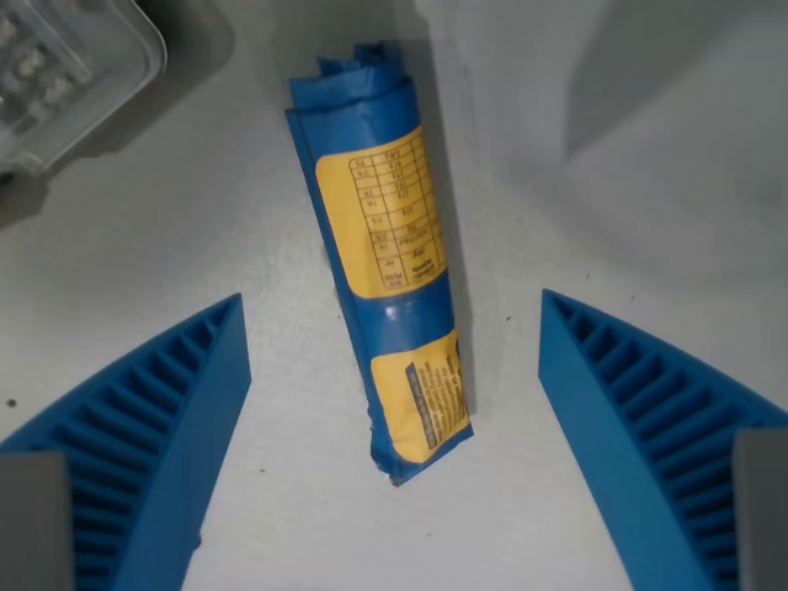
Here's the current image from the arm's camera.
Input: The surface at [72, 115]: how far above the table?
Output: 0.7 inches
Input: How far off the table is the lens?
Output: 9.7 inches
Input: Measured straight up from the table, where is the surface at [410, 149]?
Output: 1.0 inches
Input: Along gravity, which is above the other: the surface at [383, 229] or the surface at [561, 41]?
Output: the surface at [383, 229]
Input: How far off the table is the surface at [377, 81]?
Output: 1.1 inches
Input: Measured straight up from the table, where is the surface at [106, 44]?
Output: 0.7 inches
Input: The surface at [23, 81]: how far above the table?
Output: 0.8 inches
